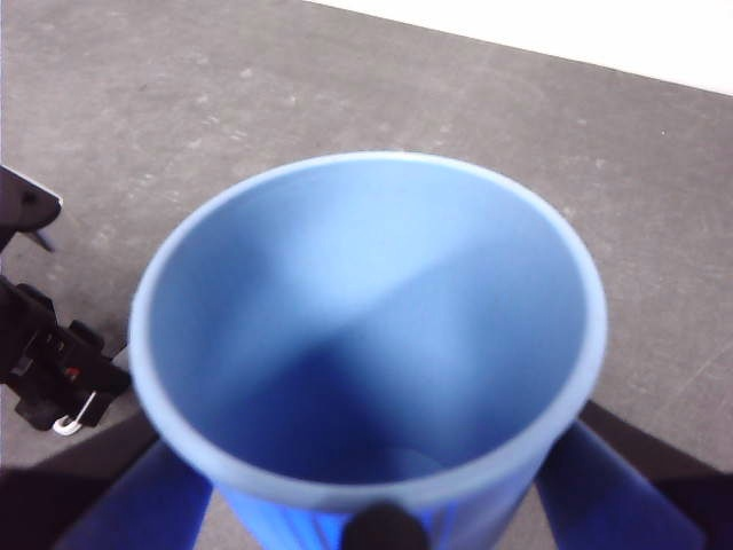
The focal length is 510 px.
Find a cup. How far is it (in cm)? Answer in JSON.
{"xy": [364, 329], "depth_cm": 13.4}
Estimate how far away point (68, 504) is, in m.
0.07
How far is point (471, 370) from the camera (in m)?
0.13
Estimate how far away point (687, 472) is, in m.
0.08
